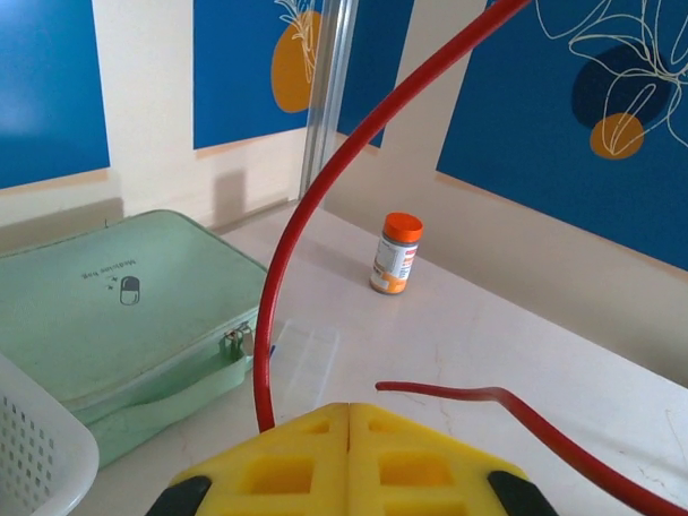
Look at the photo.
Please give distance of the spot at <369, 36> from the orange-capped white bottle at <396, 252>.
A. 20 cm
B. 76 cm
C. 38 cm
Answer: C.
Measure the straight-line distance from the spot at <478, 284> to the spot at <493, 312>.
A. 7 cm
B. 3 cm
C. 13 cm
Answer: C.
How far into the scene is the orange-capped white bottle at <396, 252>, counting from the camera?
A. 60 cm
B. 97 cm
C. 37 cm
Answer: A.
